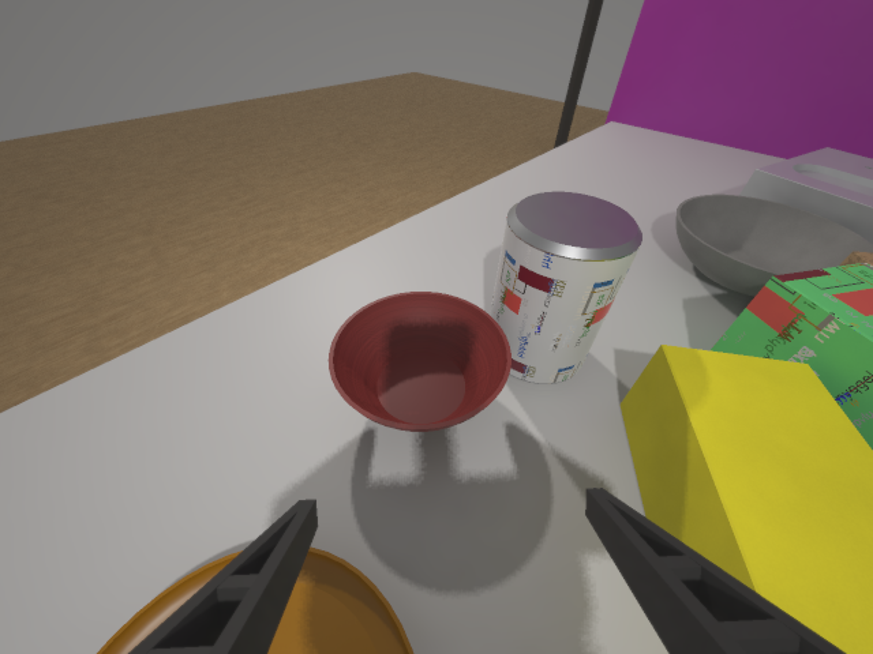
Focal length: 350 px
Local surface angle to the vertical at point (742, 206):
24°
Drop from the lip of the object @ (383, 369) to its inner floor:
0.037 m
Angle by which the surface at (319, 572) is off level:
23°
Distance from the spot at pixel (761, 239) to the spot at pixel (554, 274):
0.344 m
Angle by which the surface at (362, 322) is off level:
65°
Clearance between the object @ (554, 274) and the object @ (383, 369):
0.004 m
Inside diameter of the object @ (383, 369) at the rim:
0.103 m
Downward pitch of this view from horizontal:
44°
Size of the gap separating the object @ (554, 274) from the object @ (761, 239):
0.136 m
